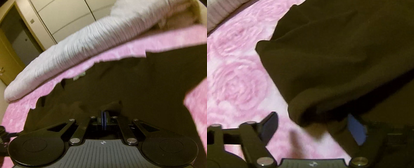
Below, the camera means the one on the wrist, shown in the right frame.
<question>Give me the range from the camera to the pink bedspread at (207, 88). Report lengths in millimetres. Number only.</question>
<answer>279</answer>
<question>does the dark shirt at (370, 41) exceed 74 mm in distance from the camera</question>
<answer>yes</answer>
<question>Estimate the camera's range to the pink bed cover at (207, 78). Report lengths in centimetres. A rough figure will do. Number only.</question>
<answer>29</answer>
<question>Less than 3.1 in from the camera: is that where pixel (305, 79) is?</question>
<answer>no</answer>
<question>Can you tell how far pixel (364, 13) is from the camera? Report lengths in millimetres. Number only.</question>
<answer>219</answer>
